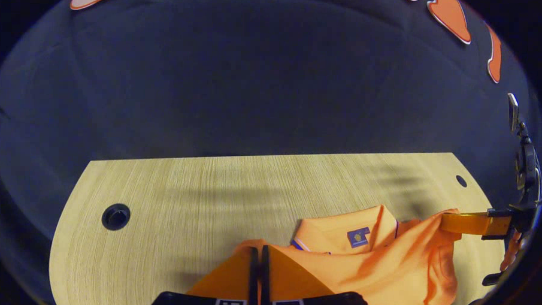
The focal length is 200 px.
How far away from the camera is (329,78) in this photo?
257 mm

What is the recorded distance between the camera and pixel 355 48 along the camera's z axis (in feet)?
0.715

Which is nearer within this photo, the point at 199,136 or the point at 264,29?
the point at 264,29

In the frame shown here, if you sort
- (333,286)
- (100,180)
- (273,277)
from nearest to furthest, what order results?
(273,277)
(333,286)
(100,180)

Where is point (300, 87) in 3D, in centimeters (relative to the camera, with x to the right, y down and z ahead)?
(4.4, -10.7, 26.3)

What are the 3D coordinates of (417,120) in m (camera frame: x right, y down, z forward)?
(0.349, -0.092, 0.351)

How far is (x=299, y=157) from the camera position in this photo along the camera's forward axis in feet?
1.272

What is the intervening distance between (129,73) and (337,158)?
424 mm

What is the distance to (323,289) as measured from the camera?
0.070 metres

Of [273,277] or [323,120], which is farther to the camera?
[323,120]

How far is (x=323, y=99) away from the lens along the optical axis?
28.6 cm

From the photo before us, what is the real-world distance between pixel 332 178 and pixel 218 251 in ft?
0.824

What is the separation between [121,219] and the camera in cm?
22.5

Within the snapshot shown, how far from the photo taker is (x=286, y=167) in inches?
14.31

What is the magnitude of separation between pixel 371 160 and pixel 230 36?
40.5cm

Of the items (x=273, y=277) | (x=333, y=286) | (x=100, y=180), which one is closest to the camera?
(x=273, y=277)

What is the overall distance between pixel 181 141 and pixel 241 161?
0.121m

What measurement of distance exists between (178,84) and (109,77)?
0.115 meters

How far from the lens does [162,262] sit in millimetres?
184

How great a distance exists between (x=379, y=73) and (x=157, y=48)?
0.327 metres

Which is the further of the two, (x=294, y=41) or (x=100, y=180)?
(x=100, y=180)

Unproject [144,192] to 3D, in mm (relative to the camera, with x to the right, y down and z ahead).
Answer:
(-224, 76, 279)

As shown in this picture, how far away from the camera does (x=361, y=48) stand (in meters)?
0.216
